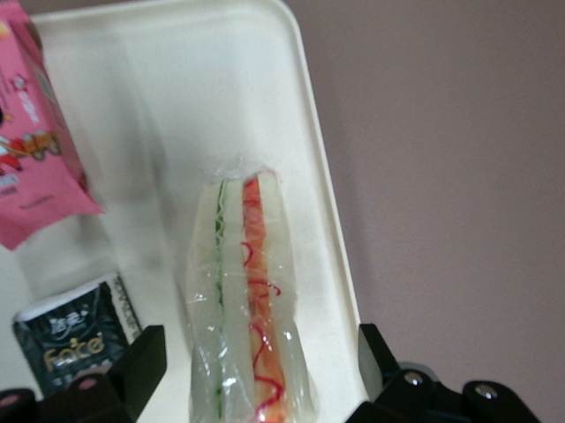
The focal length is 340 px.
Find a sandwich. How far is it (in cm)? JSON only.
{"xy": [247, 300], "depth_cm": 15.0}
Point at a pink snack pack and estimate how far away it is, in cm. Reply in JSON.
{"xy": [35, 141], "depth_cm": 17.5}
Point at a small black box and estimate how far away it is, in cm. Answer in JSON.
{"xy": [66, 344], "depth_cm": 18.6}
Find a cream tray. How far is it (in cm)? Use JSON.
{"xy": [177, 87], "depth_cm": 21.5}
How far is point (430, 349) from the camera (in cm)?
24.6
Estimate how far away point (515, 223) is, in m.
0.251
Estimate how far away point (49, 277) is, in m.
0.210
